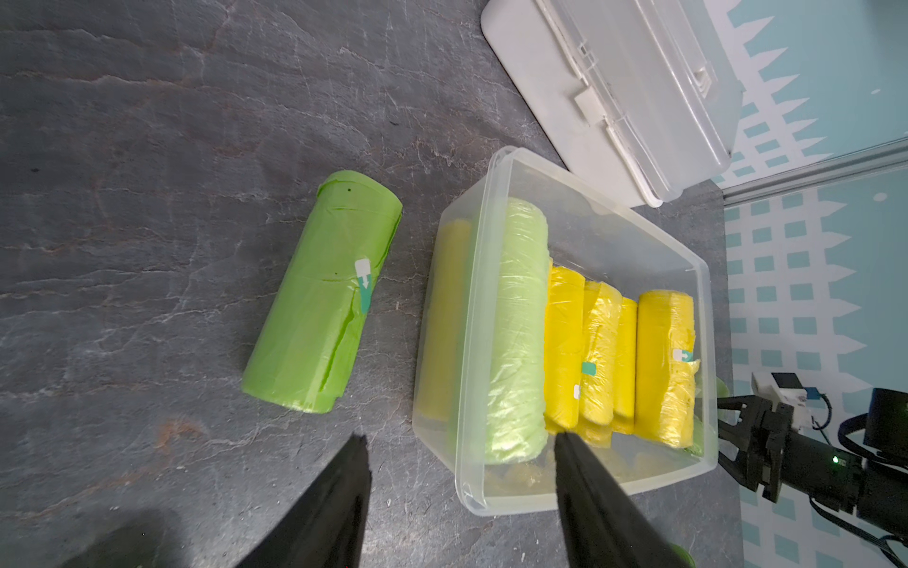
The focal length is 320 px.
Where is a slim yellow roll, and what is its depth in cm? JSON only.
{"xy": [667, 365], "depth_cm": 30.5}
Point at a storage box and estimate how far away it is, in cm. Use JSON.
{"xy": [603, 241], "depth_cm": 30.9}
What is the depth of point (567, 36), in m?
0.276
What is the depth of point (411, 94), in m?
0.266
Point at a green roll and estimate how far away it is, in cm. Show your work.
Position in the image: (304, 353)
Edges: (284, 275), (367, 309)
Apparent size = √((367 − 284)² + (309 − 275)²) = 90 px
Physical size ≈ 4.7 cm
Distance = focal length × physical size / apparent size = 320 × 4.7 / 90 = 16.7 cm
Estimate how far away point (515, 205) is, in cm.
19.2
